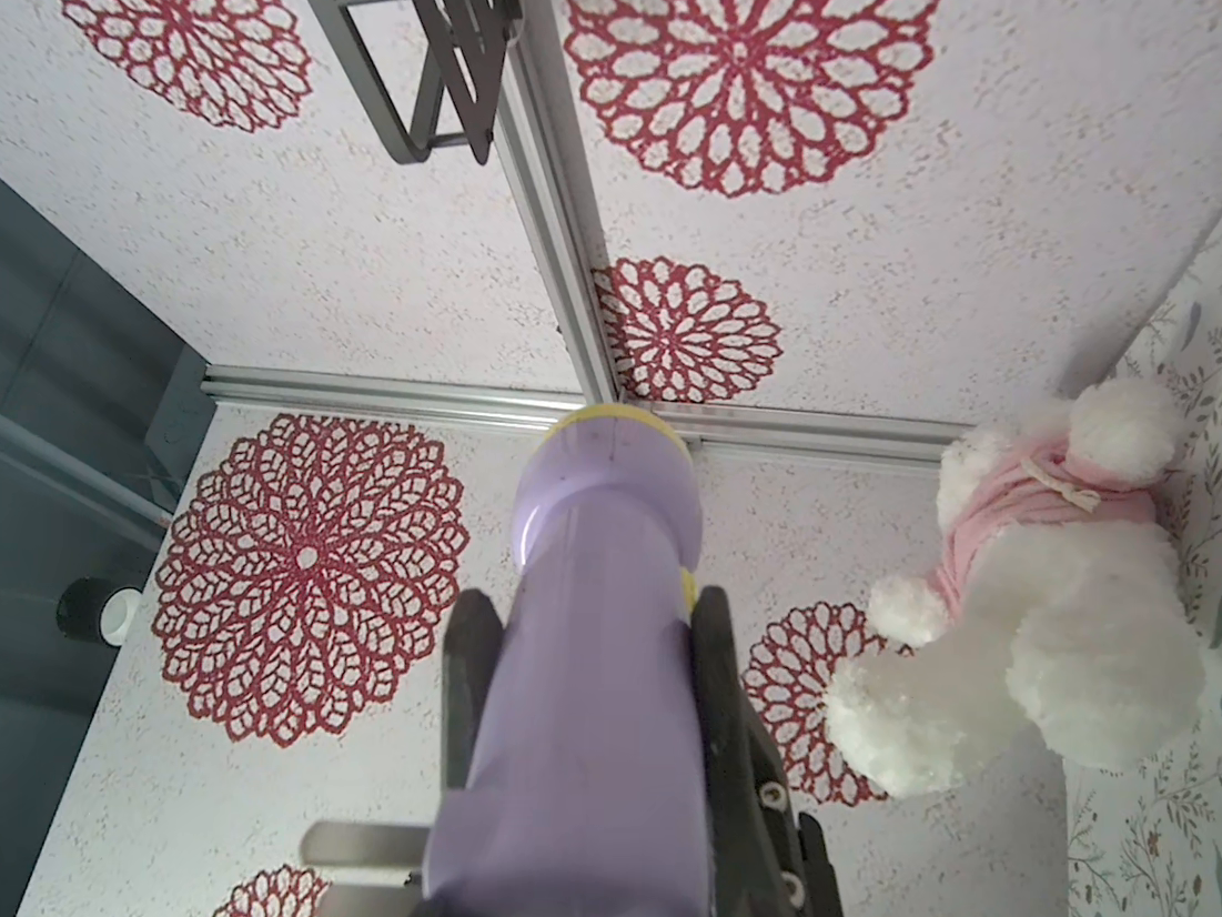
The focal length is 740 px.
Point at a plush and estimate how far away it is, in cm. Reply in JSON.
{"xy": [1043, 628], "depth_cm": 34.4}
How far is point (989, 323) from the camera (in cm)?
58.2
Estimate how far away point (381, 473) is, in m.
0.86
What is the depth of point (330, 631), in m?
0.80
